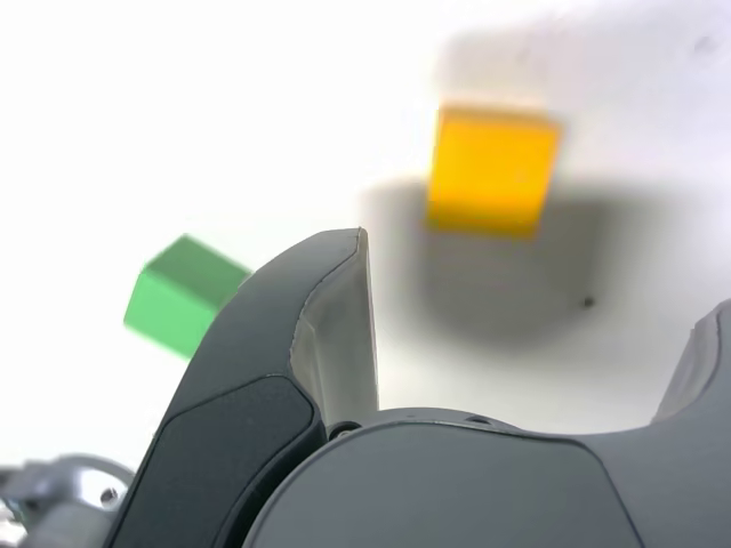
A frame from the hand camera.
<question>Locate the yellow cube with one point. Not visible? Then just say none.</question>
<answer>(495,170)</answer>
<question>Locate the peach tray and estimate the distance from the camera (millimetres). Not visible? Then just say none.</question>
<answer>none</answer>
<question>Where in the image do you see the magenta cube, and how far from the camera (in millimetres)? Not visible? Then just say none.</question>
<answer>none</answer>
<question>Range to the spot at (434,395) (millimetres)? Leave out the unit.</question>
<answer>262</answer>
